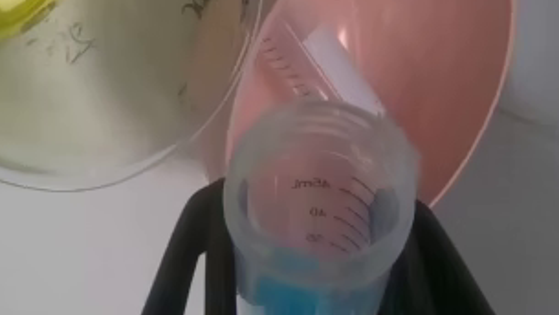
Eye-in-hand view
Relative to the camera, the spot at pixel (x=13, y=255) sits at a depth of 244mm.
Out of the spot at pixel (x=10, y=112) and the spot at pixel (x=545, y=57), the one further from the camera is the spot at pixel (x=545, y=57).
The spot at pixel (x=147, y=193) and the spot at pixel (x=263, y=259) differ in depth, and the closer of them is the spot at pixel (x=263, y=259).
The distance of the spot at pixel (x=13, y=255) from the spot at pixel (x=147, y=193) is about 65mm.
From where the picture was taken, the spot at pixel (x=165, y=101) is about 260mm away.
